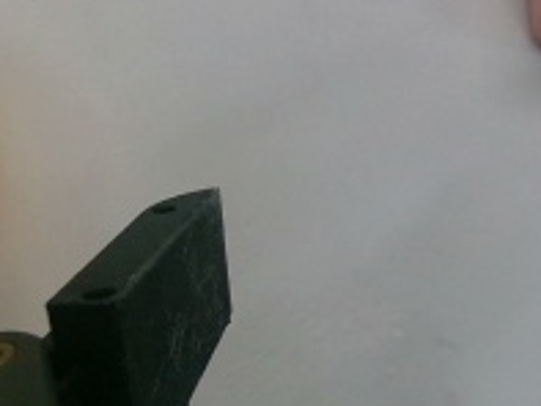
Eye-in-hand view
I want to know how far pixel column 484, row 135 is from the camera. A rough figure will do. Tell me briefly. From the viewpoint of this photo, pixel column 484, row 135 is 0.20 m away.
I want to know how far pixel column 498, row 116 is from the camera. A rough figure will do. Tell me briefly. From the viewpoint of this photo, pixel column 498, row 116 is 0.20 m away.
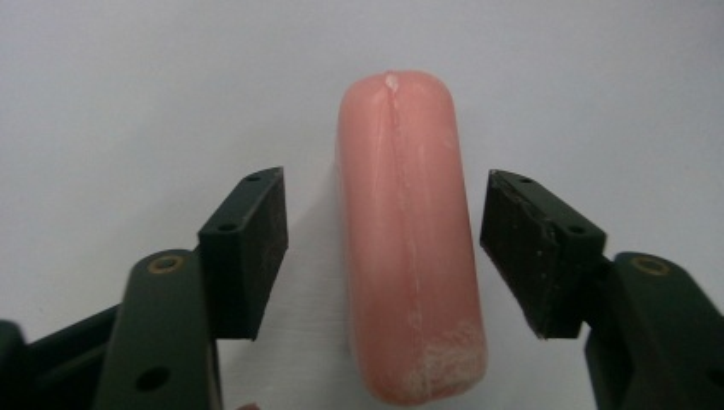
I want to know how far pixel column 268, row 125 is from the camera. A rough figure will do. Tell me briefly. From the viewpoint of this photo, pixel column 268, row 125 is 0.14 m away.
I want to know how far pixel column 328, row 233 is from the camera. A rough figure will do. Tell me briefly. From the viewpoint of this photo, pixel column 328, row 233 is 0.13 m away.
